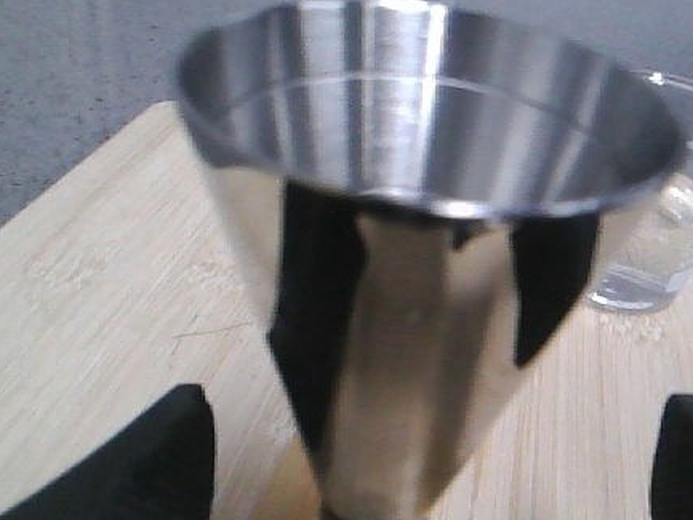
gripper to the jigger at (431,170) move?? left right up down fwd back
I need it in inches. left: 0.0 inches, then up: 1.8 inches, then back: 0.4 inches
